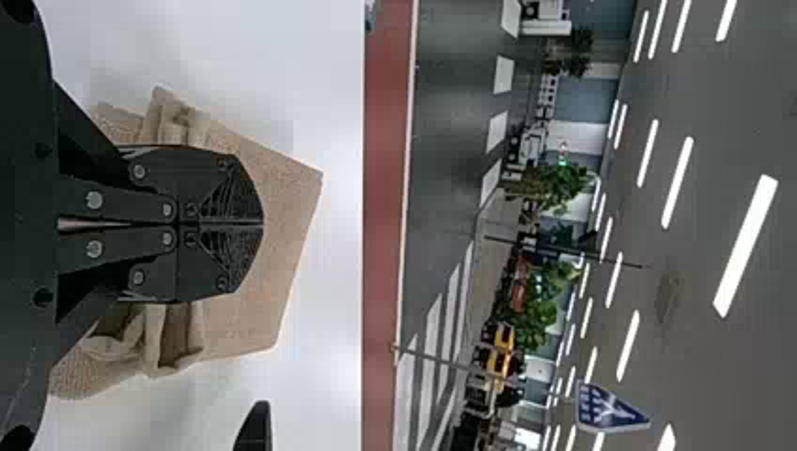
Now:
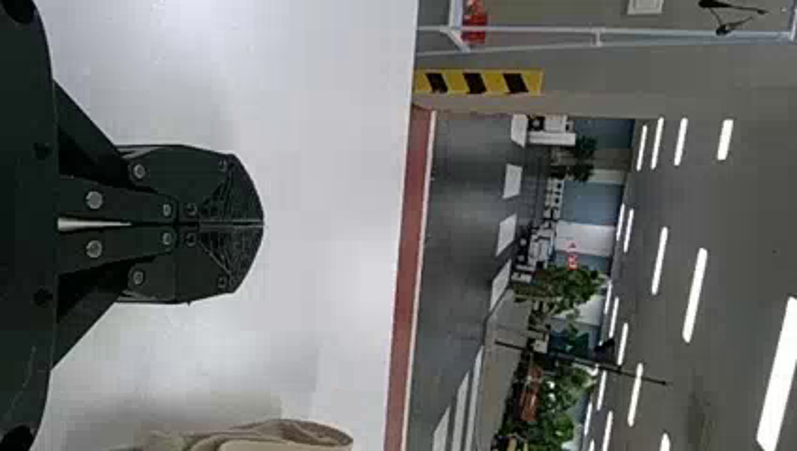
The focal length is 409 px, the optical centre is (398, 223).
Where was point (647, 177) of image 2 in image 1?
[643, 68]
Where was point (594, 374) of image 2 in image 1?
[579, 267]
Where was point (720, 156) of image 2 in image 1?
[720, 37]
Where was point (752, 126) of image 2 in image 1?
[757, 0]
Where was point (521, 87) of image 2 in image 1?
out of view
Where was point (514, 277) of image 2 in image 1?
[504, 176]
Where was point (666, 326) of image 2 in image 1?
[647, 214]
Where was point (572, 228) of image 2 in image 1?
[564, 127]
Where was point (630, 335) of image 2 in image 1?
[614, 227]
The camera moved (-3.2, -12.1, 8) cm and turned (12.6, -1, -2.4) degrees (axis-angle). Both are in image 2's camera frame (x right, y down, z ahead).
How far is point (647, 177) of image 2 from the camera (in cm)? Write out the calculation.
In image 1: (643, 68)
Lens distortion: small
Without the rotation = (643, 68) rotated by (-12.6, 1, 2.4) degrees = (644, 173)
Parallax in y = 173 − 177 = -4 px, too small to triangulate
Estimated depth ≈ 985.1 cm
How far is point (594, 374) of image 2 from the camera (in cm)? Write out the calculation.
In image 1: (579, 267)
Lens distortion: small
Without the rotation = (579, 267) rotated by (-12.6, 1, 2.4) degrees = (593, 371)
Parallax in y = 371 − 374 = -3 px, too small to triangulate
Estimated depth ≈ 1135.4 cm
